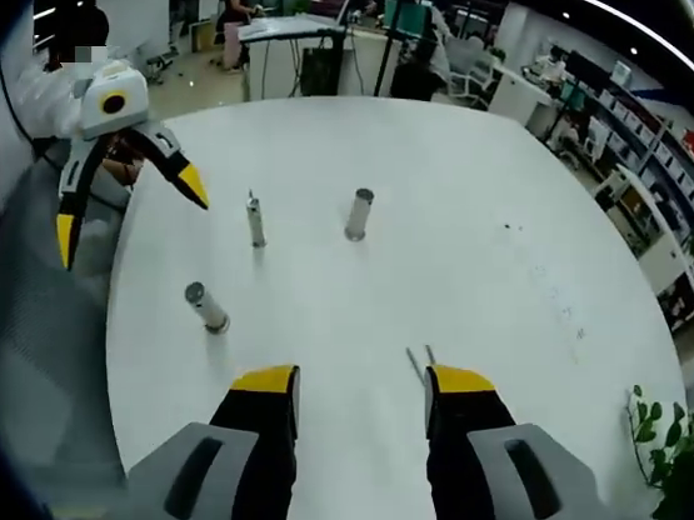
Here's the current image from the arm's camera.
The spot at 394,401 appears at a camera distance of 22 centimetres.
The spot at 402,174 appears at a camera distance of 42 centimetres.
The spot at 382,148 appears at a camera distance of 45 centimetres.
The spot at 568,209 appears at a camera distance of 48 centimetres.
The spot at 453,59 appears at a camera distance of 182 centimetres.
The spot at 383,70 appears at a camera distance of 159 centimetres.
